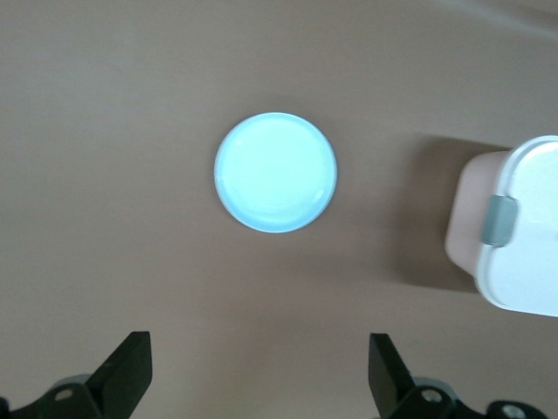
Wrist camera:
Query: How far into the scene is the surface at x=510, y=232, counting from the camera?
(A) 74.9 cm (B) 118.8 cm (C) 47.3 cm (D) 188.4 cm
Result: C
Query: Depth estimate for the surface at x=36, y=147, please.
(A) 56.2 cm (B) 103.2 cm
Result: A
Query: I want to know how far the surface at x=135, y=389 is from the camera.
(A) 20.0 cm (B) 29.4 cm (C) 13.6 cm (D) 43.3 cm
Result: C
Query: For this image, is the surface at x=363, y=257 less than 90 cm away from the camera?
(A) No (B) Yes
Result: B
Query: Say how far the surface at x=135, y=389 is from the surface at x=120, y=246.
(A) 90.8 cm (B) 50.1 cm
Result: B
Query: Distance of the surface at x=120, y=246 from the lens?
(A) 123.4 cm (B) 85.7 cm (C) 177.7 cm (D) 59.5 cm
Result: D
